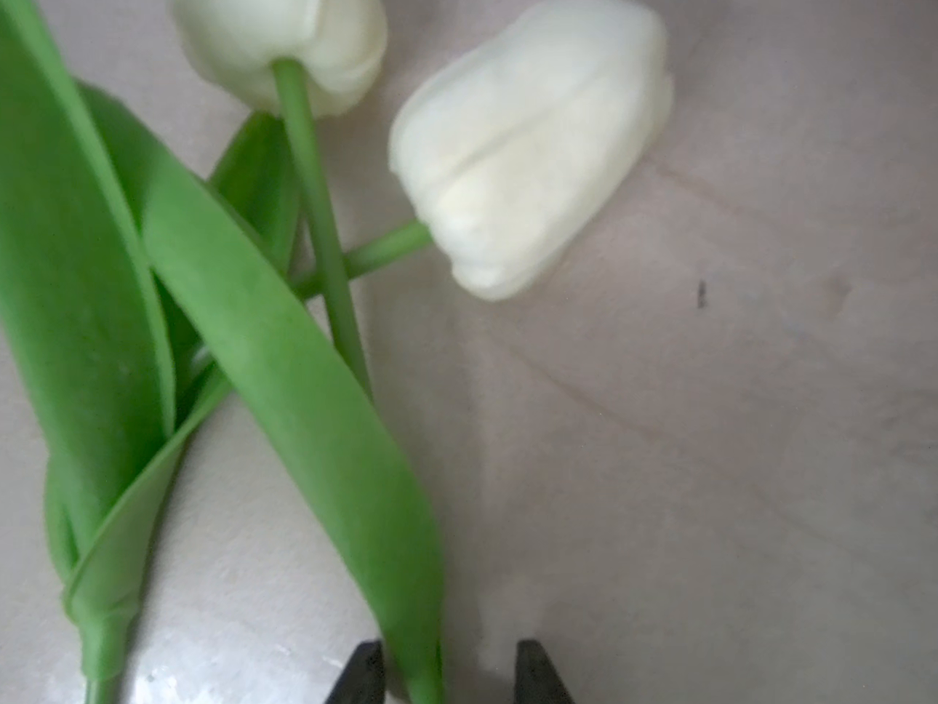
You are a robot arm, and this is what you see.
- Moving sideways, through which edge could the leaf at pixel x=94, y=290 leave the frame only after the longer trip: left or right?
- Right.
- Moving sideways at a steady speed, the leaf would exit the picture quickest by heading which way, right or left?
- Left.
